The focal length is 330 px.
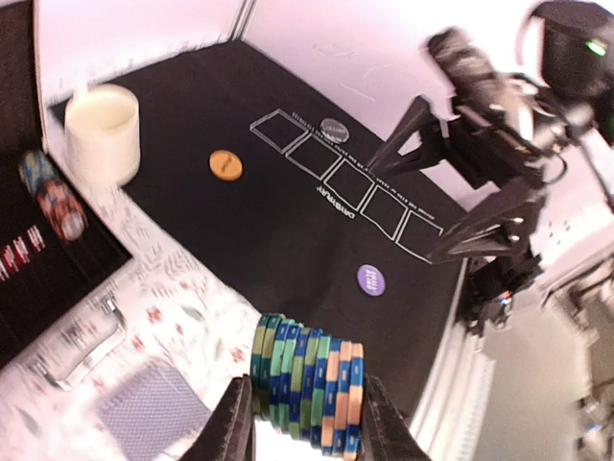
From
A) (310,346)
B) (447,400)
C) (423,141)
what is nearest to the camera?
(310,346)

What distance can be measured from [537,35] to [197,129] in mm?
625

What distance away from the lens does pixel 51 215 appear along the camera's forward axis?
0.883 feet

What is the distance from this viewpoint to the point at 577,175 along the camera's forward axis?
53.1cm

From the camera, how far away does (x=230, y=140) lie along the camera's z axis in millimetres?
487

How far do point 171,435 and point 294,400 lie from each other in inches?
8.61

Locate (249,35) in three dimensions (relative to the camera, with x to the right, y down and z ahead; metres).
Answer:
(-0.139, -0.489, 0.733)

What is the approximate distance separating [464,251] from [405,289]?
0.287 meters

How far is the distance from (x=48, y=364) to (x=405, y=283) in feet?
1.537

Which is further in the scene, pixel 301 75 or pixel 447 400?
pixel 301 75

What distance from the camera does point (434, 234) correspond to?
56.1 cm

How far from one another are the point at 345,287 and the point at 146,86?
45.7 centimetres

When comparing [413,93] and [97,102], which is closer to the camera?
[97,102]

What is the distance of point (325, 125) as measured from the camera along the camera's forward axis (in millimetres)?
621

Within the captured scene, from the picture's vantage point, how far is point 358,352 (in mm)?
90

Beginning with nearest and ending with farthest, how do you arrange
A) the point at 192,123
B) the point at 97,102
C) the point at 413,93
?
the point at 97,102
the point at 192,123
the point at 413,93

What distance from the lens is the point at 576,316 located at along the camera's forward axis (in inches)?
27.93

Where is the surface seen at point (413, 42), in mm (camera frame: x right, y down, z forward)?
(218, -368, 562)

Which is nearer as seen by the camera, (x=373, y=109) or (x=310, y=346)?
(x=310, y=346)

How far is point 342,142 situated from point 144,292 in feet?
1.481

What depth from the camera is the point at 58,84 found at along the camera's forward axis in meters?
0.397

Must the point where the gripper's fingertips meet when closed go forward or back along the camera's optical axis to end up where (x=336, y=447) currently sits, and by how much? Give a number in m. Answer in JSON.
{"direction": "back", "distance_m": 0.036}

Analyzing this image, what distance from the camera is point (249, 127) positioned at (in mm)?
524

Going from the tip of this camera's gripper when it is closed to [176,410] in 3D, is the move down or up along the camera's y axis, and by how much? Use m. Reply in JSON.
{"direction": "down", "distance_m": 0.108}

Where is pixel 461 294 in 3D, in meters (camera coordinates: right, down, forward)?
(0.275, 0.119, 0.518)

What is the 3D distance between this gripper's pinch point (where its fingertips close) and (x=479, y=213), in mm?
150

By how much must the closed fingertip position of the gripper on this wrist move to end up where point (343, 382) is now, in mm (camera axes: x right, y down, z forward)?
(10, -10, -13)
